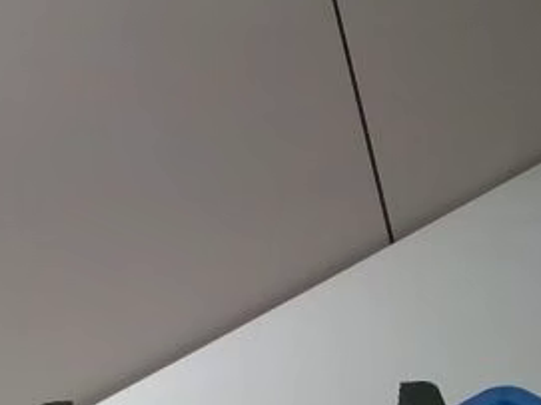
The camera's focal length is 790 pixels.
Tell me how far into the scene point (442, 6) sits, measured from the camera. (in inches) around 25.6in
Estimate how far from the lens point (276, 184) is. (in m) around 0.601m
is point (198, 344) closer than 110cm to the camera yes
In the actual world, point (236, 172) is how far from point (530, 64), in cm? around 30.2cm
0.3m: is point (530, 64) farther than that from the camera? yes
